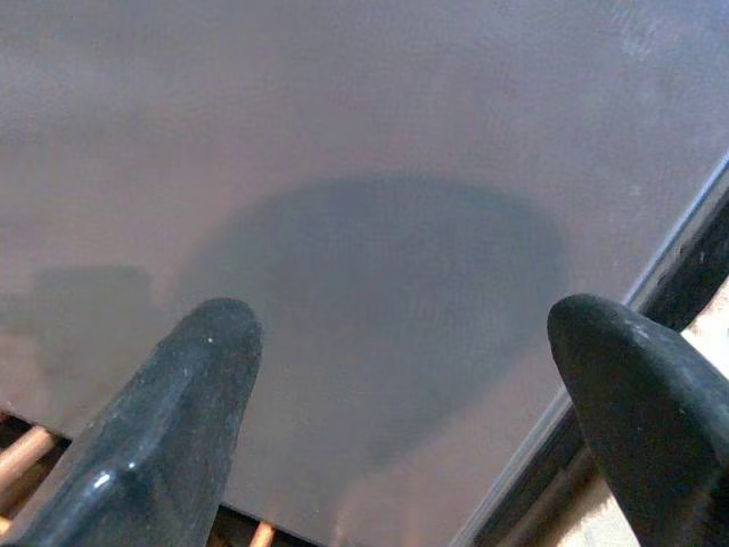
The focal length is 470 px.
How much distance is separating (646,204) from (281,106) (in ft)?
0.458

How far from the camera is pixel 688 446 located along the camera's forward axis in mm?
62

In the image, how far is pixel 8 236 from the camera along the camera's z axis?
0.232m

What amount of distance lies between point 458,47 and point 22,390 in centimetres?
31.5

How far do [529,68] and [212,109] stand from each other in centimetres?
11.8

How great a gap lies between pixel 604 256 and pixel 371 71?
4.42 inches

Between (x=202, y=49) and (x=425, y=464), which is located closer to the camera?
(x=202, y=49)

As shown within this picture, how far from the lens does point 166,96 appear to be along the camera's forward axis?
183 millimetres

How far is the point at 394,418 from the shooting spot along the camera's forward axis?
0.237m

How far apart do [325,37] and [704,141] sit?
13.4 centimetres

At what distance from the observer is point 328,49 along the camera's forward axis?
164mm

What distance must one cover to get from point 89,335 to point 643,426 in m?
0.268

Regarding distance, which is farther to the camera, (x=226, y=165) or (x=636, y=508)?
(x=226, y=165)

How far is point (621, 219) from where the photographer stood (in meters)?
0.173

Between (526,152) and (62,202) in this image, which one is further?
(62,202)

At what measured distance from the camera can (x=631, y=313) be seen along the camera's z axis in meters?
0.083

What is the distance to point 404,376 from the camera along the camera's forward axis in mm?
224

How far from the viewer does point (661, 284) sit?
0.183 meters

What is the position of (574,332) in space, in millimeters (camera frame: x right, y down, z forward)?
(40, 11, 91)

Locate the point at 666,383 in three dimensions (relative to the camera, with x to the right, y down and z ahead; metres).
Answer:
(0.042, 0.015, 0.066)

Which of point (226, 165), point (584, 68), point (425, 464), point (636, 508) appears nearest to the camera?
point (636, 508)

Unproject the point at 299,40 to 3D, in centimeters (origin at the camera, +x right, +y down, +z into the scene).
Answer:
(-2.5, -8.4, 16.4)

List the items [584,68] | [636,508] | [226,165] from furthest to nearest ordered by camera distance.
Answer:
[226,165] > [584,68] > [636,508]
